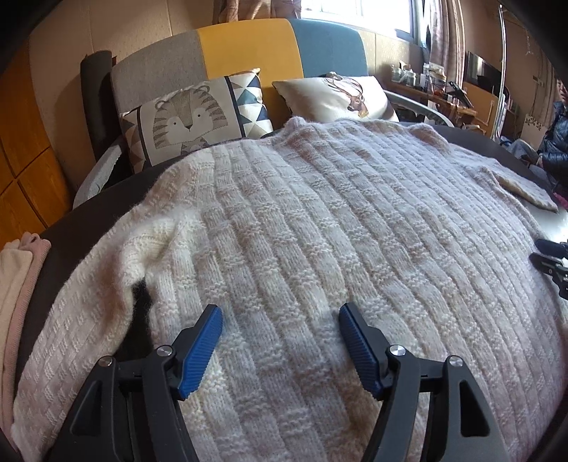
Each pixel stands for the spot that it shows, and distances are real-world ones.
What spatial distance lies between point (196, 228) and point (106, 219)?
0.591ft

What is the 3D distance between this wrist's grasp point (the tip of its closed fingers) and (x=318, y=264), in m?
0.036

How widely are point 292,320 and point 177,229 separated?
118mm

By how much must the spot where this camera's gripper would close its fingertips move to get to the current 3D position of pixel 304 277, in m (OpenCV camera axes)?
(0.015, -0.017, 0.003)

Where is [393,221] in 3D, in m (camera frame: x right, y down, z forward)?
(0.091, -0.021, 0.158)

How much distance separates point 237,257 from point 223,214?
0.049 meters

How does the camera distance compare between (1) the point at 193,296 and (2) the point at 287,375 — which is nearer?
(2) the point at 287,375

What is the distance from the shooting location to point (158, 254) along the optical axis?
14.7 cm

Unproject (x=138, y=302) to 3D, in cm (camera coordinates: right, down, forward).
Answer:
(-10.6, 4.1, 13.6)

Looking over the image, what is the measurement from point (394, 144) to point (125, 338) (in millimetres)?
382

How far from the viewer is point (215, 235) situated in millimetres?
163

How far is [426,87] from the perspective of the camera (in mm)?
821

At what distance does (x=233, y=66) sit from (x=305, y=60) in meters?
0.299

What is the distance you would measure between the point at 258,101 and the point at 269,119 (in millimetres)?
83

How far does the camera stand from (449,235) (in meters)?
0.144

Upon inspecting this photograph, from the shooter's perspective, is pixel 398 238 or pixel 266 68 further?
pixel 266 68

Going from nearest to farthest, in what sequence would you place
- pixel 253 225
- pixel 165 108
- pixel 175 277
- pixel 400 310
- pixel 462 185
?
pixel 400 310, pixel 175 277, pixel 253 225, pixel 462 185, pixel 165 108

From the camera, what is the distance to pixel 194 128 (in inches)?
22.90

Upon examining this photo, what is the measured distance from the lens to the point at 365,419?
0.252 ft

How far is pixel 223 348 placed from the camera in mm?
109

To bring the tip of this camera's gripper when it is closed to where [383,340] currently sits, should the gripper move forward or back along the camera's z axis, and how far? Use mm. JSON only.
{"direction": "back", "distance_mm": 52}

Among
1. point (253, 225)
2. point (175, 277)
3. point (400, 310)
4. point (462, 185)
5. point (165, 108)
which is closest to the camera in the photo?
point (400, 310)

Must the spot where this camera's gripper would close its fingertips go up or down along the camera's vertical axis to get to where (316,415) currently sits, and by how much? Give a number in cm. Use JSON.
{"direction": "down", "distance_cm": 4.6}

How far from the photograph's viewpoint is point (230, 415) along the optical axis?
8.4 centimetres

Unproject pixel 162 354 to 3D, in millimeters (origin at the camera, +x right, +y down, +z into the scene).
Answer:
(-46, 41, 69)

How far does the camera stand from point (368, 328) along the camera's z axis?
0.088 metres

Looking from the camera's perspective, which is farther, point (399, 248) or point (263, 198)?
point (263, 198)
